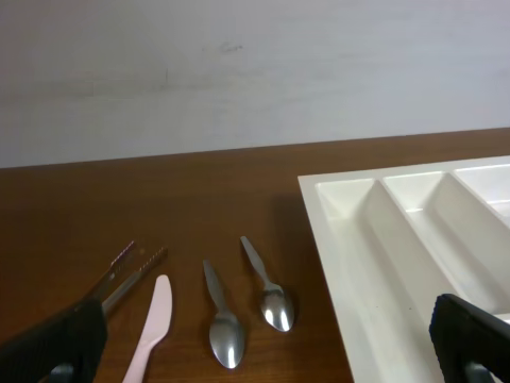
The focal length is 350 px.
Q1. After a 3 in push forward along its pointing axis, is the end effector still shy of the pink knife @ (157, 322)?
A1. Yep.

Q2. What's the distance to the spoon @ (275, 303) from the camera position?
A2. About 11.7 in.

Q3. How far does the arm still need to advance before the fingertips are even with the tray @ (483, 229)?
A3. About 8.4 in.

